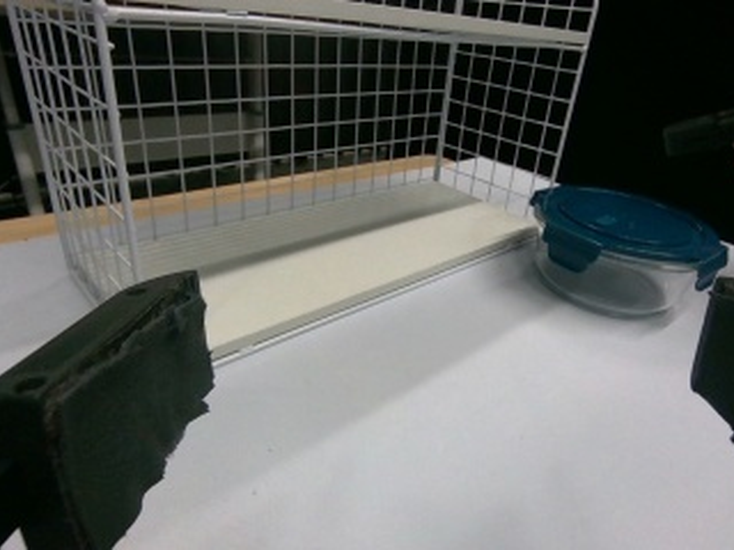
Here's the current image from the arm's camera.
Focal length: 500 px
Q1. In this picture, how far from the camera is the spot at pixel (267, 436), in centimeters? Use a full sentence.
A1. In this image, the depth of the spot at pixel (267, 436) is roughly 25.8 centimeters.

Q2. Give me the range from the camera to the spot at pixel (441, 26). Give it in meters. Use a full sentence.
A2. Looking through the camera, the spot at pixel (441, 26) is about 0.310 meters away.

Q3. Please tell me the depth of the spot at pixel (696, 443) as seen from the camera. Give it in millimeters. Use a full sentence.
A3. The camera sees the spot at pixel (696, 443) at a depth of 271 millimeters.

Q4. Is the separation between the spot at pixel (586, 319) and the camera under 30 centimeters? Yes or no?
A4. no

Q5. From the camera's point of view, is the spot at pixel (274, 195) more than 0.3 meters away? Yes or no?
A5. yes

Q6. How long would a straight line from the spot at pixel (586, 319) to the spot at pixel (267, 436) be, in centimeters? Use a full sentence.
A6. Going straight from the spot at pixel (586, 319) to the spot at pixel (267, 436) covers 26.0 centimeters.

